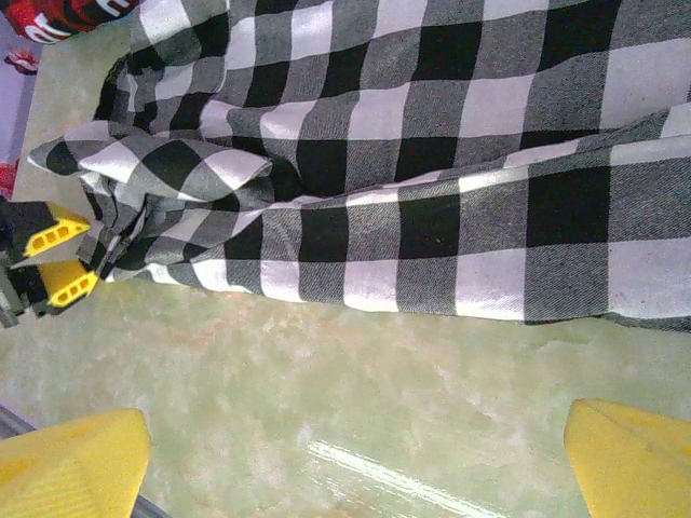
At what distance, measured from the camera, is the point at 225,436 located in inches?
13.29

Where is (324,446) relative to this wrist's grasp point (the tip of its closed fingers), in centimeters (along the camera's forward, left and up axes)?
(20.1, 1.9, -9.5)

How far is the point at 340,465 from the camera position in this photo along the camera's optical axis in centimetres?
28.6

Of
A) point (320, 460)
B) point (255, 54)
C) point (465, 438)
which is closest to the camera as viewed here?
point (465, 438)

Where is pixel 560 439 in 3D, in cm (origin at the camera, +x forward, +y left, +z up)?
(22.6, -11.5, -9.8)

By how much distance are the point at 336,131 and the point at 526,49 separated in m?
0.130

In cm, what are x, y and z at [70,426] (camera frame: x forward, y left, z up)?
(8.0, 5.4, -3.2)

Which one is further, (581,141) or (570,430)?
(581,141)

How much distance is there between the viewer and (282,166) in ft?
1.047

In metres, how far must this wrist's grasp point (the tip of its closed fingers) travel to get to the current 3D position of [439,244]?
0.175

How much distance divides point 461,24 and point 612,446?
0.892 feet

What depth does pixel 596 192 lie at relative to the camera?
0.703 feet

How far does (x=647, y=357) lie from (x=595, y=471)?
0.537ft

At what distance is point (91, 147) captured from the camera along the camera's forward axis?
0.346 m

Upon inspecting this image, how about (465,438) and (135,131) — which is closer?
(465,438)

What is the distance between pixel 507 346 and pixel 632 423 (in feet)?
0.567

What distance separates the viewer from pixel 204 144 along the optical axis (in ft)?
1.103

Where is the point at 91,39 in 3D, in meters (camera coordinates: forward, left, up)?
(0.513, 0.318, 0.272)

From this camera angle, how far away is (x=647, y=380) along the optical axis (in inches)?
8.28

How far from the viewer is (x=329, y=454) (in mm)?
291

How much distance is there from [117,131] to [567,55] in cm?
35.8

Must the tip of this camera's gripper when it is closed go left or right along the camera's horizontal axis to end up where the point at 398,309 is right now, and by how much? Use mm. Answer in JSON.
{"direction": "right", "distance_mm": 29}

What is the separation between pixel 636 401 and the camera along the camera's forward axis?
0.211m

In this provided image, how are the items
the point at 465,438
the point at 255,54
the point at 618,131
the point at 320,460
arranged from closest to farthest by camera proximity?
the point at 618,131 → the point at 465,438 → the point at 320,460 → the point at 255,54

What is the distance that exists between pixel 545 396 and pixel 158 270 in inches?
12.51

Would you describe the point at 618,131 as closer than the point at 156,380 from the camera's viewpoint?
Yes

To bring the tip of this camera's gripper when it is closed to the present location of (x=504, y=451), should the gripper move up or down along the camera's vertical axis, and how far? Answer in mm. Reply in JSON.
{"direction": "down", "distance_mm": 73}
